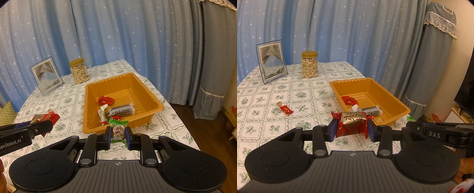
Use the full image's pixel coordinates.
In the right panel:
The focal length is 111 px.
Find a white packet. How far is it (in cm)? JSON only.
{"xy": [354, 108], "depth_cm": 38.4}
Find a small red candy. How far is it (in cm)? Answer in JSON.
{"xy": [285, 109], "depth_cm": 33.6}
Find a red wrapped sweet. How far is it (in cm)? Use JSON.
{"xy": [349, 100], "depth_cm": 43.3}
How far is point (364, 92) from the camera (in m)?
0.535
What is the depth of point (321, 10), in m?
0.640
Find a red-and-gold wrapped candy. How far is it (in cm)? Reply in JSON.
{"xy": [352, 124], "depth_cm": 13.7}
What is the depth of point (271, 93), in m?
0.410
